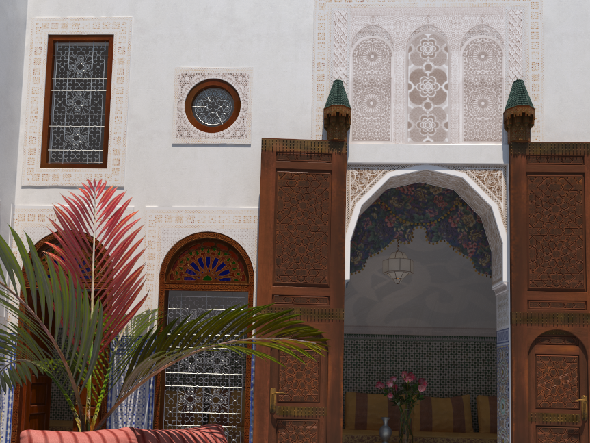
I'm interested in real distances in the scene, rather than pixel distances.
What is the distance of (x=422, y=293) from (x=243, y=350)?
3742 mm

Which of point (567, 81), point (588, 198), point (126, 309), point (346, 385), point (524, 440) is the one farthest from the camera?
point (346, 385)

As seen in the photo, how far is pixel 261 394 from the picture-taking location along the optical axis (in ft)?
12.2

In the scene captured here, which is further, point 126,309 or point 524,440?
point 524,440

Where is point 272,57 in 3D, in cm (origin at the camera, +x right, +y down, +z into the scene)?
(-16, -112, 443)

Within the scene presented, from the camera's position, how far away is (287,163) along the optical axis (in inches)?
162

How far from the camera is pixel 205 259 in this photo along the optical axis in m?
4.10

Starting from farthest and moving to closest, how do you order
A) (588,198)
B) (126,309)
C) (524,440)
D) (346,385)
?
(346,385) > (588,198) > (524,440) > (126,309)

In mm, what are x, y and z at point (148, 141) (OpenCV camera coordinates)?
(-1017, -543, 4314)

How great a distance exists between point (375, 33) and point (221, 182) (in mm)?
1484

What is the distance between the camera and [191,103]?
4.38 metres

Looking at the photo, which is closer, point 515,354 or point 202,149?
point 515,354

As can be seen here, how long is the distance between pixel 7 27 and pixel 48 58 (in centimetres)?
31

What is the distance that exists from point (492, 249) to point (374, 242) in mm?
824

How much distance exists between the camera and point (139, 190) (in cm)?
422

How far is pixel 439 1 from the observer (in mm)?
4477

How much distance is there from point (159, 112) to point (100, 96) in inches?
116

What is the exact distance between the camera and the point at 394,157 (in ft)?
13.7

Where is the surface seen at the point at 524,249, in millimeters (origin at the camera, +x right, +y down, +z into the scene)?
(1497, 186, 3940)

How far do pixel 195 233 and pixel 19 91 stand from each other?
1.61 meters

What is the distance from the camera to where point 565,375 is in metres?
3.74

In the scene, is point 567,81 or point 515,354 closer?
point 515,354

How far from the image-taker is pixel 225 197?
418 centimetres
